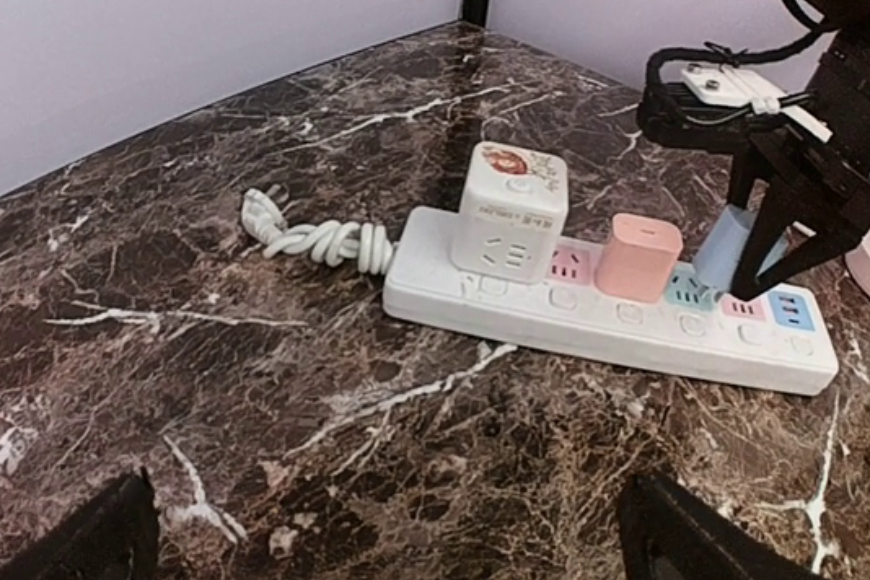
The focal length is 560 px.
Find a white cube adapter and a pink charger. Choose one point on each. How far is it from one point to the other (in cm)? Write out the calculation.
White cube adapter: pixel (517, 188), depth ≈ 28.7 cm
Pink charger: pixel (644, 246), depth ≈ 28.4 cm
Gap in the image plane ≈ 8.0 cm
Depth gap = 28.7 - 28.4 = 0.3 cm
Total distance = sqrt(gap in the image plane^2 + depth gap^2) = sqrt(8.0^2 + 0.3^2) = 8.0 cm
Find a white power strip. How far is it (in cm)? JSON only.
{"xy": [766, 342], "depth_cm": 28.0}
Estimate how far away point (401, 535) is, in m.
0.227
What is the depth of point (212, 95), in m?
0.565
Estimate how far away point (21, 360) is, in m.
0.282
